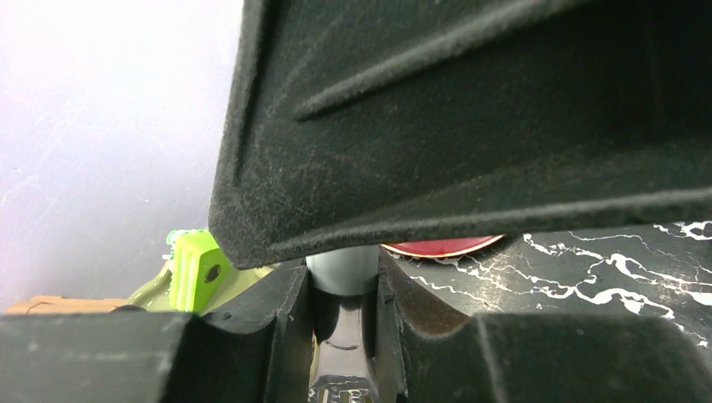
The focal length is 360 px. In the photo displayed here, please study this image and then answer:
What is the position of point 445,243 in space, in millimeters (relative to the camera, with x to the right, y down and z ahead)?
(131, 52, 495)

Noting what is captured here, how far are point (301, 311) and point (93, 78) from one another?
0.572m

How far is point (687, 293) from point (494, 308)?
0.190 m

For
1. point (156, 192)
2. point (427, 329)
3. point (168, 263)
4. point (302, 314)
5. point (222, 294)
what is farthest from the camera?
point (156, 192)

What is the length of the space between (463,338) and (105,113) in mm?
624

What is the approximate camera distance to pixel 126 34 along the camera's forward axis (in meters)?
0.517

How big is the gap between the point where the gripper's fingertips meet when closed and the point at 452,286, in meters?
0.358

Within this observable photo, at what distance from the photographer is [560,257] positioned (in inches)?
17.11

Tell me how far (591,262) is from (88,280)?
0.701 m

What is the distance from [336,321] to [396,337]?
52mm

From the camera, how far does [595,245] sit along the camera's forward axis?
42.5cm

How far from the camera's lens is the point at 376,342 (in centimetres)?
11.6

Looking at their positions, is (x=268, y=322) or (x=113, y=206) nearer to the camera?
(x=268, y=322)

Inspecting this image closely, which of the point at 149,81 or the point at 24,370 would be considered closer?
the point at 24,370

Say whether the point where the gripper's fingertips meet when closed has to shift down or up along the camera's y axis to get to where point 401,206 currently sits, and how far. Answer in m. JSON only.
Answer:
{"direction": "up", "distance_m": 0.017}

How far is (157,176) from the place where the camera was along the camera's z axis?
23.60 inches

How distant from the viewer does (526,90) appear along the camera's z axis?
4.5 centimetres

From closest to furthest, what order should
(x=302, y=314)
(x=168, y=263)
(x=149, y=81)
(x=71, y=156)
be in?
(x=302, y=314) < (x=168, y=263) < (x=71, y=156) < (x=149, y=81)

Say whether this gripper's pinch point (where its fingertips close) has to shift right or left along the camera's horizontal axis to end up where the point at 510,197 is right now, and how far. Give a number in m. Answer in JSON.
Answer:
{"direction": "right", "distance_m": 0.023}

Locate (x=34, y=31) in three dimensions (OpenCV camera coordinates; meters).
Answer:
(-0.390, -0.216, 0.445)

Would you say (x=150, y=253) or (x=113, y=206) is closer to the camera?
(x=113, y=206)

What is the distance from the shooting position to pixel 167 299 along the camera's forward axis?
317mm

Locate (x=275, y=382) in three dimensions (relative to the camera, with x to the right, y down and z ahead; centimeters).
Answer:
(-1.3, 3.1, 6.4)

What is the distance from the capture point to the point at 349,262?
0.348 feet

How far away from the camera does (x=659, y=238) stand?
0.404m

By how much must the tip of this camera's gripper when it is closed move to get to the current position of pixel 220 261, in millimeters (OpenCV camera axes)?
(-102, 28, 145)

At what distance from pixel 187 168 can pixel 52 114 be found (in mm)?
201
